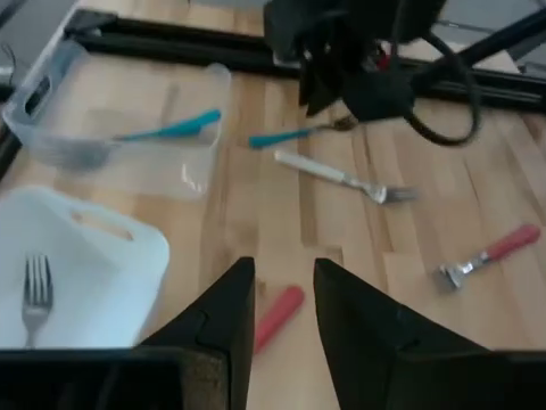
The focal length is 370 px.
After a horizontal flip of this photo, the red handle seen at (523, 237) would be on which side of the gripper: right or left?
Left.
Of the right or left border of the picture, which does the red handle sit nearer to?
Right.
